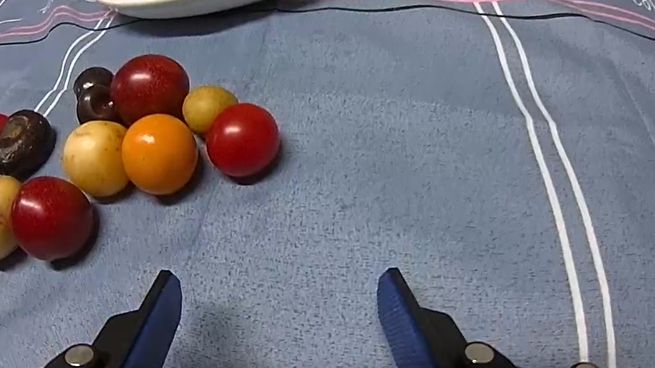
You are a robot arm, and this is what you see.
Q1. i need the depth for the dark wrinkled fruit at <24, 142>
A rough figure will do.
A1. Approximately 8 inches

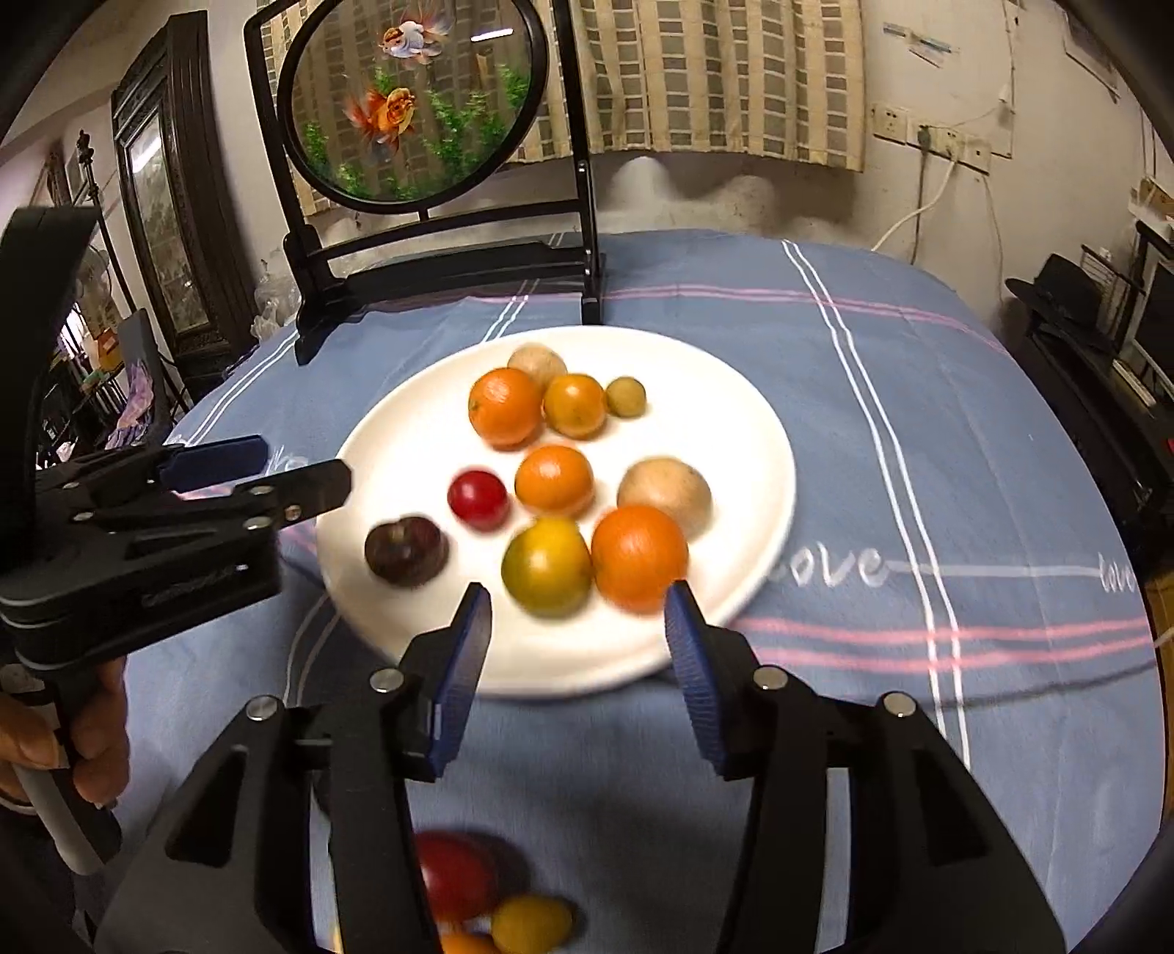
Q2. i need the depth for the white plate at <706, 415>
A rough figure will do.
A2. Approximately 10 inches

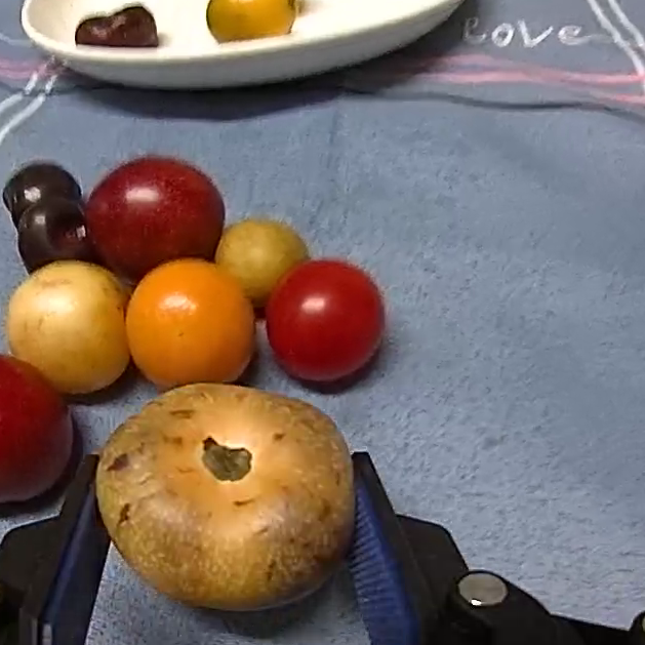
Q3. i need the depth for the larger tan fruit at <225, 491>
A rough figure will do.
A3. Approximately 4 inches

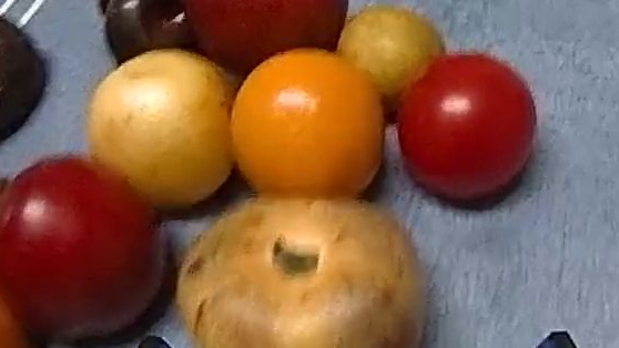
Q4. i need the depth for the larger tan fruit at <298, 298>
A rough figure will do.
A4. Approximately 4 inches

